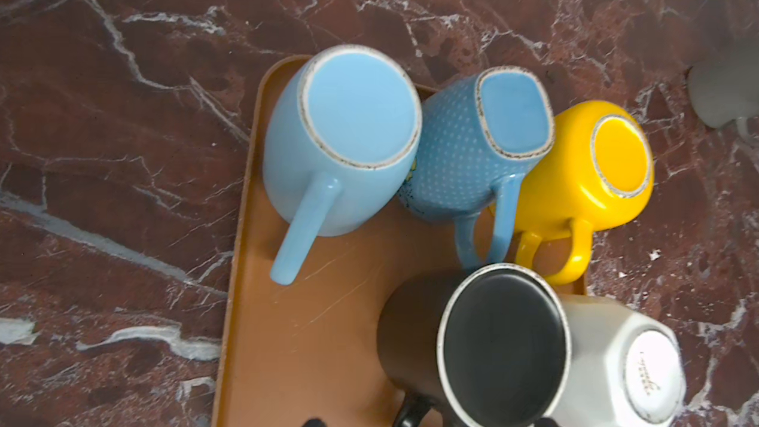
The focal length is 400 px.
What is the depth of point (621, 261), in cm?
38.1
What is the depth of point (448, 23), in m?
0.346
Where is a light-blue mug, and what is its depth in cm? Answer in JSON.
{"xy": [490, 133], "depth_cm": 21.1}
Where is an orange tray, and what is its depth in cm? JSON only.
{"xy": [298, 369], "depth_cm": 25.0}
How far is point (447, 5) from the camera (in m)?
0.348
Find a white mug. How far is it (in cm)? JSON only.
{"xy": [621, 399], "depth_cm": 20.8}
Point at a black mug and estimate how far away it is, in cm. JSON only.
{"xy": [474, 339], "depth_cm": 19.8}
